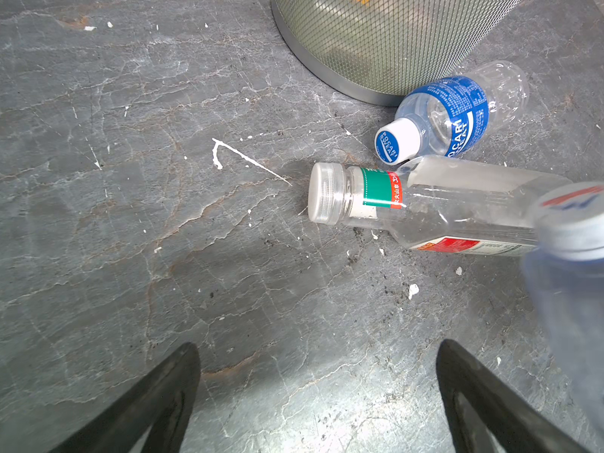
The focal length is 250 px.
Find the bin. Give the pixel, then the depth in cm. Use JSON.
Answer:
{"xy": [389, 42], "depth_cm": 18.6}

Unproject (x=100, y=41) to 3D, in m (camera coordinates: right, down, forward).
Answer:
(-0.157, -0.135, 0.203)

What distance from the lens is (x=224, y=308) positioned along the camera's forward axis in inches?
6.80

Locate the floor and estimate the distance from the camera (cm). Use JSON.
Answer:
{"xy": [115, 234], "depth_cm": 17.1}

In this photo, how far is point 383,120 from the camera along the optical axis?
0.244m

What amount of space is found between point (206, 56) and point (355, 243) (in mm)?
197

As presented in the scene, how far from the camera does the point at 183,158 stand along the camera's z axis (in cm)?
19.3

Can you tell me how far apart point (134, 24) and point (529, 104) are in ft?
1.480

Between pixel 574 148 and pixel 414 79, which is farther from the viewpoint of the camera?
pixel 574 148

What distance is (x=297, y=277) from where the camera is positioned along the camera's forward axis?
187mm

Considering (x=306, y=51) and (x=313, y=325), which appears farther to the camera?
(x=306, y=51)

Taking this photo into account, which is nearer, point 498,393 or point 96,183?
point 498,393

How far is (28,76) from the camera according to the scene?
186mm

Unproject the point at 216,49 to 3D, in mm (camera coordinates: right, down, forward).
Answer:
(-75, -147, 224)

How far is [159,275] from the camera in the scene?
170 millimetres

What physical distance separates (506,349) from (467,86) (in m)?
0.207

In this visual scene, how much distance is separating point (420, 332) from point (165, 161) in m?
0.226

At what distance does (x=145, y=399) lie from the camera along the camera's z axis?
74mm

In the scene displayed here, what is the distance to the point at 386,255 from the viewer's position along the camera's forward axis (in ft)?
0.678
